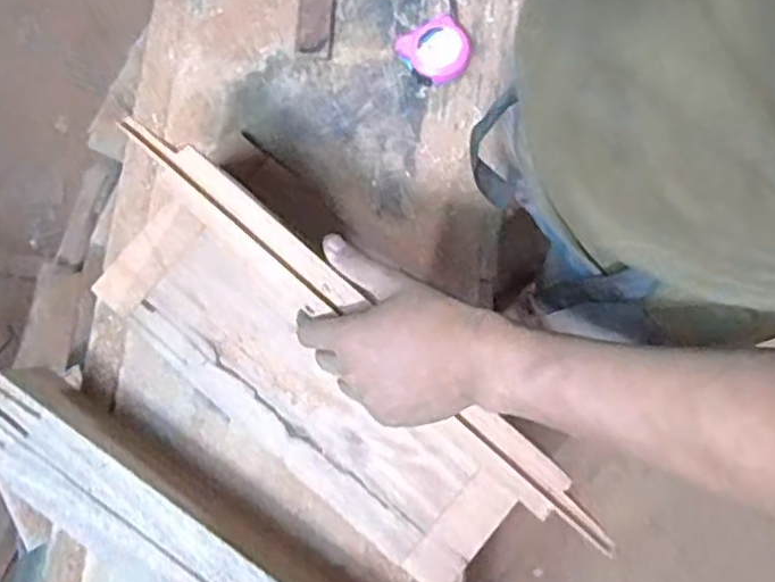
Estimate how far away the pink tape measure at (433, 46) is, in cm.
78.3
